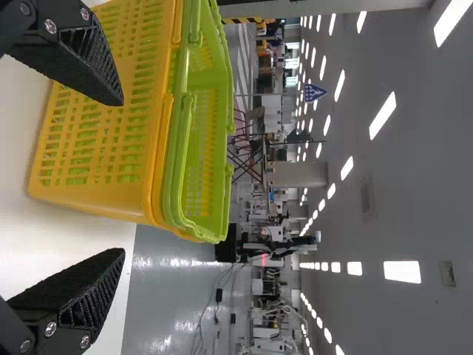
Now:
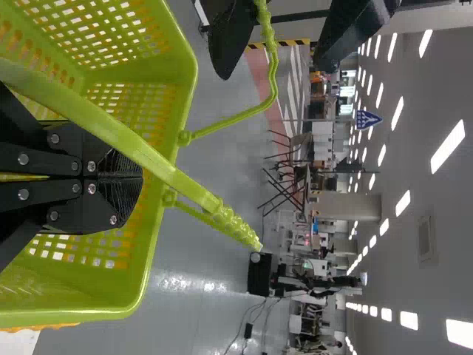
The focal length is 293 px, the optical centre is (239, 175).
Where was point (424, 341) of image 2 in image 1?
[367, 283]
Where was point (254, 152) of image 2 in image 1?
hidden
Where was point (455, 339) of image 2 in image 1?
[390, 276]
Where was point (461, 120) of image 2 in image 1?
[393, 92]
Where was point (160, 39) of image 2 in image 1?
[209, 60]
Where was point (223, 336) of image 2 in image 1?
[199, 301]
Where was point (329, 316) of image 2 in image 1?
[286, 276]
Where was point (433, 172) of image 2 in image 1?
[372, 138]
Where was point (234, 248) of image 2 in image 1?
hidden
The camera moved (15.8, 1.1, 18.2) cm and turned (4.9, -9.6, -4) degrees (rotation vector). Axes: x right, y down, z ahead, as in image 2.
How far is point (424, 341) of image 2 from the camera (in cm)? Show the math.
In image 1: (367, 283)
Lens distortion: small
With the camera's turn undone = (367, 283) rotated by (-4.9, 9.6, 4) degrees = (427, 336)
Disparity in y = 336 - 341 = -5 px, too small to triangulate
Estimated depth ≈ 453.3 cm
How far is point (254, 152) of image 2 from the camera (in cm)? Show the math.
In image 1: hidden, so can't triangulate
Estimated depth ≈ 435.6 cm
